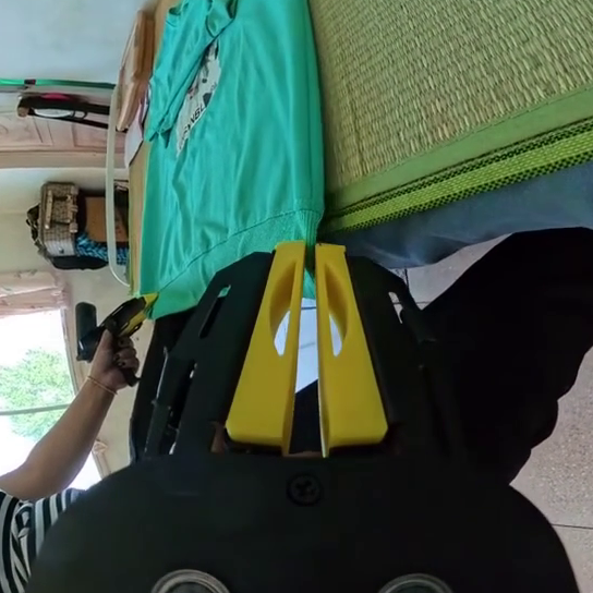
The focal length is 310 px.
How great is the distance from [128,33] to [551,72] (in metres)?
1.774

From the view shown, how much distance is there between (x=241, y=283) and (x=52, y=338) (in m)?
3.843

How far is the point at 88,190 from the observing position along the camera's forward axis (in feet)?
8.043

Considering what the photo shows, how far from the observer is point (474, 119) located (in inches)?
4.89

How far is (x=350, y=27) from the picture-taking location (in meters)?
0.178

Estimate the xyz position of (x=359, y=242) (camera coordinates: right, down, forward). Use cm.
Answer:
(4.6, -3.9, 21.9)

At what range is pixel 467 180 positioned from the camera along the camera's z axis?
13.6cm

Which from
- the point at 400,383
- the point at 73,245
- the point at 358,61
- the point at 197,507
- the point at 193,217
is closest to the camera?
the point at 197,507

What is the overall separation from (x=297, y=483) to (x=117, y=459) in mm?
4003

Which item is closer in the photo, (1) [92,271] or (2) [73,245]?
(2) [73,245]

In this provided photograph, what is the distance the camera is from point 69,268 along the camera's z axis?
2.614 m

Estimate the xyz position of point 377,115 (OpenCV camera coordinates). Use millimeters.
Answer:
(54, -118, 174)

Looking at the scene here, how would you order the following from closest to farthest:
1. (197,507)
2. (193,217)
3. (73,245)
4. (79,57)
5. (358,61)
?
(197,507), (358,61), (193,217), (79,57), (73,245)

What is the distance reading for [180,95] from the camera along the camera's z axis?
509 millimetres

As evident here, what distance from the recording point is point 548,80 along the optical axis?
8.8 centimetres

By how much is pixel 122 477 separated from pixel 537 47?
21.9 centimetres

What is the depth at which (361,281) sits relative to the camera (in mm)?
99

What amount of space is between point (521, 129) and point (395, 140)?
0.256ft

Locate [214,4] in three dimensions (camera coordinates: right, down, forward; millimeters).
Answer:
(-140, -460, 337)

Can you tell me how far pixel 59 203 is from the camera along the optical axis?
7.052 feet

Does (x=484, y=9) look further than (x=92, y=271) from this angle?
No

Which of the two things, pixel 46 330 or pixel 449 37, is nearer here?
pixel 449 37

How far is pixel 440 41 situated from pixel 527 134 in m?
0.081
